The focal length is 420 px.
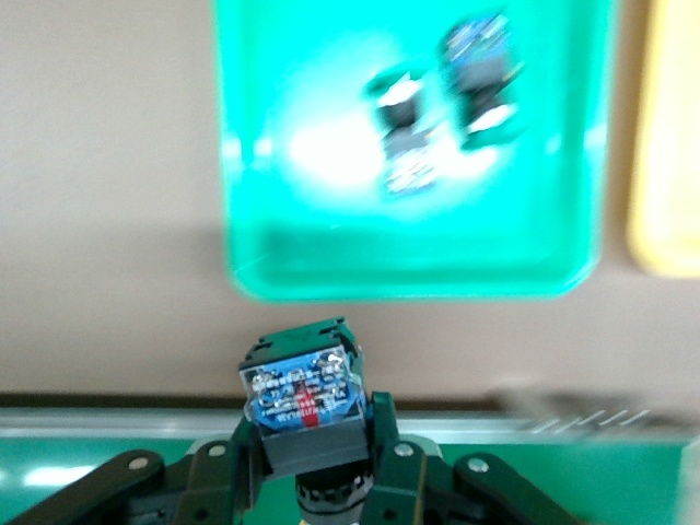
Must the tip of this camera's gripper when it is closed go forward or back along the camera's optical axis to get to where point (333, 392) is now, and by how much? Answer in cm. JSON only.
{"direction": "back", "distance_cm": 3.7}

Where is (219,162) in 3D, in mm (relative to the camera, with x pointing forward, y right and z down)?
(302, -96, -73)

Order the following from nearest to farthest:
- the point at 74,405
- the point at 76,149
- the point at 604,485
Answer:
1. the point at 604,485
2. the point at 76,149
3. the point at 74,405

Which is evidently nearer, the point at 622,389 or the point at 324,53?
the point at 324,53

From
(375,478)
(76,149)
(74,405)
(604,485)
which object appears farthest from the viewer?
(74,405)

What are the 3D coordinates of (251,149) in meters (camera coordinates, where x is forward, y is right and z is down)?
(0.293, -0.071, -0.080)

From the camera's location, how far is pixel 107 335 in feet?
1.064

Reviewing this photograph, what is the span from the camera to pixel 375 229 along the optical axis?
312 mm

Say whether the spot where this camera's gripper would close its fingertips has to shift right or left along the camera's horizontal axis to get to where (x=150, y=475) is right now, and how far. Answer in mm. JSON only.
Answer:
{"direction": "left", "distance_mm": 40}

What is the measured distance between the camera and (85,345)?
0.325 m

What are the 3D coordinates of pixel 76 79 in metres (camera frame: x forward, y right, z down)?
(0.292, -0.193, -0.129)

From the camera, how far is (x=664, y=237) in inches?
12.23

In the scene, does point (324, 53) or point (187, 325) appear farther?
point (187, 325)

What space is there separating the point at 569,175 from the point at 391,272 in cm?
14.2

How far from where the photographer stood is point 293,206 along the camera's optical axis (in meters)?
0.308

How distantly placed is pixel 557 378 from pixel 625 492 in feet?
0.279

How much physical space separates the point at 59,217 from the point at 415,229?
262mm

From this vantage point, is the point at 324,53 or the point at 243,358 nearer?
the point at 324,53

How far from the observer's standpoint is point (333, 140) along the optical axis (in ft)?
0.986

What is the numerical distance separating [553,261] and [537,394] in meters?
0.105

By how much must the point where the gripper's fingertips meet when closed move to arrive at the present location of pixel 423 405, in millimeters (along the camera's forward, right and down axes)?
(173, 67, 53)

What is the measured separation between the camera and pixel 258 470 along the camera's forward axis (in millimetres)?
132

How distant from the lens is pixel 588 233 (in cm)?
29.0

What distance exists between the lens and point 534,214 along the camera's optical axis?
0.311 metres

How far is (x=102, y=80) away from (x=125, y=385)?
0.228 meters

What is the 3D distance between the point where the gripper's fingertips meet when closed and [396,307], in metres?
0.167

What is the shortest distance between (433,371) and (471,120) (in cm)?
18.7
